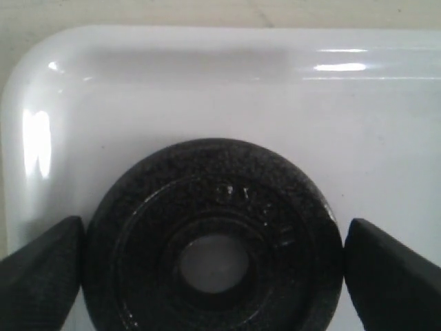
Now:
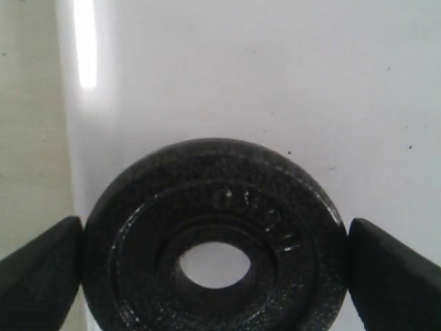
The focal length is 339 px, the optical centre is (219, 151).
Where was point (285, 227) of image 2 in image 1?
moved
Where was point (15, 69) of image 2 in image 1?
out of view
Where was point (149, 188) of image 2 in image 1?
moved
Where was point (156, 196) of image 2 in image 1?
moved
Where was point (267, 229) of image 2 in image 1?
moved
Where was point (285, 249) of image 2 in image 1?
moved
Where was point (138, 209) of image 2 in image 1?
moved
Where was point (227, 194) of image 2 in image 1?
moved
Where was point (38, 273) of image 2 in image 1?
on the gripper
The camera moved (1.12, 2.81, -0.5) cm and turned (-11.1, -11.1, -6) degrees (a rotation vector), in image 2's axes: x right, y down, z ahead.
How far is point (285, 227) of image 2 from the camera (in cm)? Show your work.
In image 1: it moved, so can't triangulate
Depth ≈ 9.4 cm
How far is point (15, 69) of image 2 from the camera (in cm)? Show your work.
In image 1: out of view, so can't triangulate
Depth ≈ 14.3 cm
